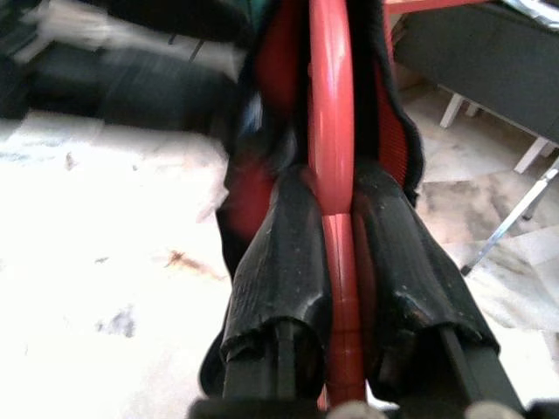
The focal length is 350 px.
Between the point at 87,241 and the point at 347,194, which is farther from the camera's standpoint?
the point at 87,241

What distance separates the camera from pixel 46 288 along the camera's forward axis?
2.973 feet

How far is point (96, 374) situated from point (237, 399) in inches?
35.10

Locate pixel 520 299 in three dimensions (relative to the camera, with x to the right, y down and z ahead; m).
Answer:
(0.699, 0.276, 1.017)

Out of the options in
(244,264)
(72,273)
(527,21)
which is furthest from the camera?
(527,21)

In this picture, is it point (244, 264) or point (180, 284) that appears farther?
point (180, 284)

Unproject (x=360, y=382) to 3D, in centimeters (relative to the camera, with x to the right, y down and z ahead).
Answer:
(1.6, 3.4, 6.7)

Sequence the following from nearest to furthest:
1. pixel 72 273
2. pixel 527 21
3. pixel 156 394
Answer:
pixel 156 394 < pixel 72 273 < pixel 527 21

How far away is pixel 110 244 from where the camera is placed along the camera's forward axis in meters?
1.015

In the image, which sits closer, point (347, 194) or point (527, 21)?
point (347, 194)

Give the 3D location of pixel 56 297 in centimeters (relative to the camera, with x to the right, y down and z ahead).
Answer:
(-56.6, 23.5, 89.2)

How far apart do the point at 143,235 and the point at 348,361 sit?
107.2 centimetres

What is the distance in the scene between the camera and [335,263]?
0.068 meters

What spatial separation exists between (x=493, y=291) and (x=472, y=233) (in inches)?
9.06

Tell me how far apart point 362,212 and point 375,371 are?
0.095 ft

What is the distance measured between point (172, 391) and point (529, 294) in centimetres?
101.9

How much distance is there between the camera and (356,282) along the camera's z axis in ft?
0.223

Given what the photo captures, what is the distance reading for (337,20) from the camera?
0.071m

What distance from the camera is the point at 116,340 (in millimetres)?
832

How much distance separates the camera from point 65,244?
3.283 ft

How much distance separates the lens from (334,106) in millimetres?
71

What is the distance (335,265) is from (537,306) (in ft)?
4.006

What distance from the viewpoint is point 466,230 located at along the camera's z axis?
47.26 inches
